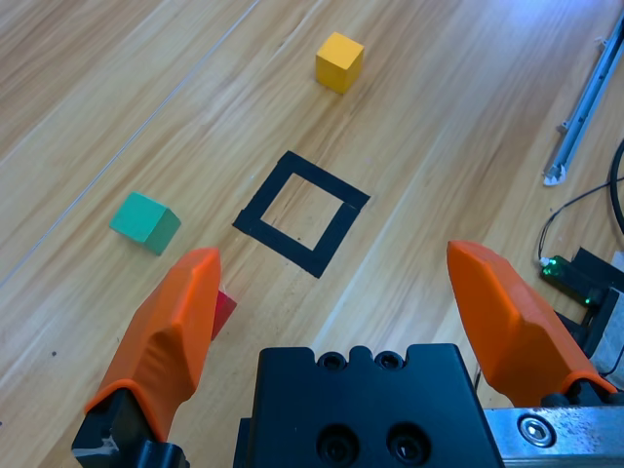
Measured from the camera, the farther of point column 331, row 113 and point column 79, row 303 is point column 331, row 113.
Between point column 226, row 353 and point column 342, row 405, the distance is 29.9 cm.
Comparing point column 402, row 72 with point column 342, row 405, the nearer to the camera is point column 342, row 405.
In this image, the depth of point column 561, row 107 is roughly 43.1 cm.
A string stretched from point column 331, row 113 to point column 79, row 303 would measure 32.4 cm.
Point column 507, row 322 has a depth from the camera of 9.7 cm.
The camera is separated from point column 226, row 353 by 34.7 cm.
